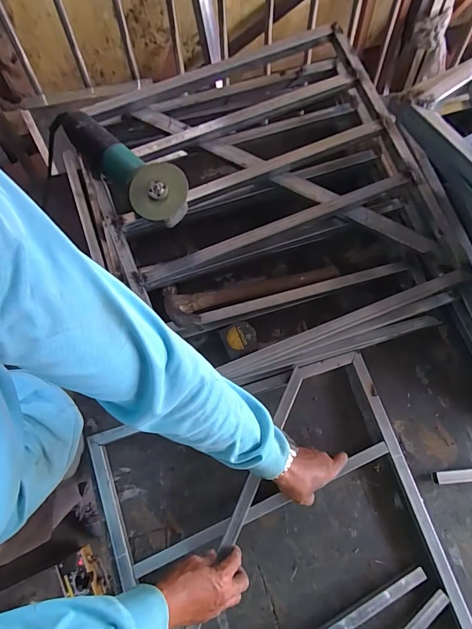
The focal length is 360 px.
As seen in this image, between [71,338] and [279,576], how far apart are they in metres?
0.523

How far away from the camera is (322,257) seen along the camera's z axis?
0.740 metres

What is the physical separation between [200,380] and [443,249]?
52.7 centimetres

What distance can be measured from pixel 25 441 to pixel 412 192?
737 mm

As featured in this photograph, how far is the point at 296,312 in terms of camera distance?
0.689m

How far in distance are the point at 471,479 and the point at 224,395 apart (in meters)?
0.476

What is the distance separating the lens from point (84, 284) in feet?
0.865

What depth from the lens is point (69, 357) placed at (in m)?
0.257

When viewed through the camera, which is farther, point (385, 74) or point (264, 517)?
point (385, 74)

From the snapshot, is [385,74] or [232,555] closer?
[232,555]

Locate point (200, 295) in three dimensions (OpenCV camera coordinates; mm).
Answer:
(-62, -26, 661)

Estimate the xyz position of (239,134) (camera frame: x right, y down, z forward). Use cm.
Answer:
(0.7, -32.5, 74.5)

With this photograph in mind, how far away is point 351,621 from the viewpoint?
1.572 feet

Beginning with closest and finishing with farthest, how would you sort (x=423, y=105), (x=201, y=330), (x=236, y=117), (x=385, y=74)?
(x=423, y=105) < (x=201, y=330) < (x=236, y=117) < (x=385, y=74)

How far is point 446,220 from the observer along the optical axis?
0.679 m

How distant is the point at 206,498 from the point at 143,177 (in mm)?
513

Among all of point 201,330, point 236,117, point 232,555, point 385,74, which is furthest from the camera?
point 385,74

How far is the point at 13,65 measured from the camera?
3.153 feet

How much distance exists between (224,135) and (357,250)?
33.2 centimetres

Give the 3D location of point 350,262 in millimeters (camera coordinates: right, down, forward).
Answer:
(229, -96, 749)

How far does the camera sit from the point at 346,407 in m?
0.643

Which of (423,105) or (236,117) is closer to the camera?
(423,105)

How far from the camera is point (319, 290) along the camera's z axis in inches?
26.35
